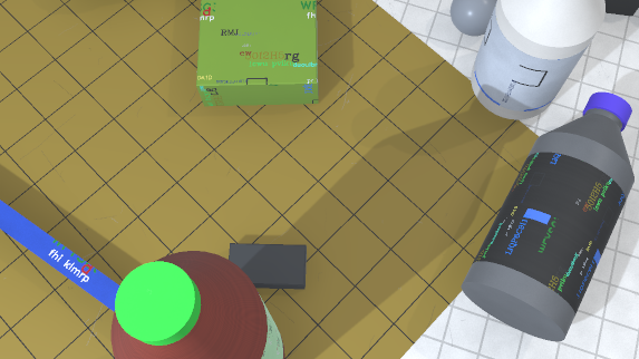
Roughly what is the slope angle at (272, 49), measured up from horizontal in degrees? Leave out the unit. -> 0
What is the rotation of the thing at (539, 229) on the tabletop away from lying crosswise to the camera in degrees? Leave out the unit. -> 59
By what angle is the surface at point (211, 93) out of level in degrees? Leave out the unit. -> 90
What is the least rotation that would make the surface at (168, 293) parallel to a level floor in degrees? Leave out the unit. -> 0
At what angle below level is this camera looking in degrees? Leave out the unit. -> 70
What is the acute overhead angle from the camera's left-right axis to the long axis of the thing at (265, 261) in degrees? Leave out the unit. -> 2
